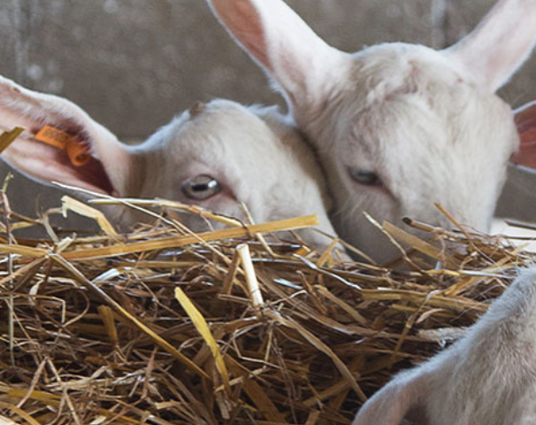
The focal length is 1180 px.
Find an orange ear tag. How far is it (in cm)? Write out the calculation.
Pixel: (65, 144)
Endpoints: (41, 129), (88, 159)
Size in pixels = √((88 - 41)² + (159 - 129)²) = 56 px
True size ≈ 3.2 cm
Depth = focal length · true size / size in pixels = 1180 · 3.2 / 56 = 67.4 cm
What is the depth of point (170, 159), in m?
0.66
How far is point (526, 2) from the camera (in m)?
0.69
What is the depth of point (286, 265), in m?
0.52
